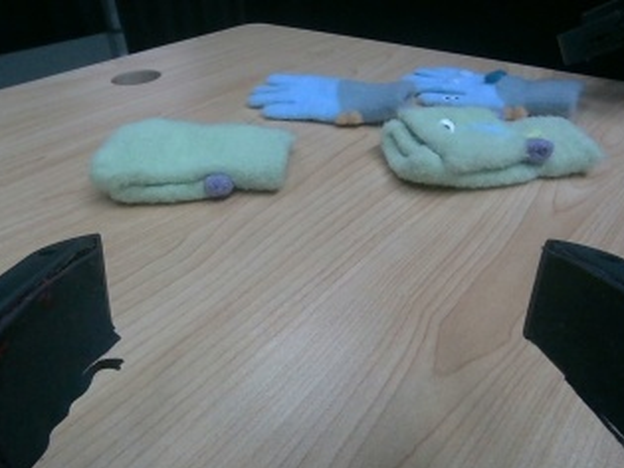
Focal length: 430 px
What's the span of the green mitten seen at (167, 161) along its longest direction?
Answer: I make the green mitten seen at (167, 161) about 10.6 centimetres.
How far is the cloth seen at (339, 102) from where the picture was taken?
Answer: Approximately 32.5 centimetres.
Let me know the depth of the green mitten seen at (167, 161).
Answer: Maybe 23.9 centimetres.
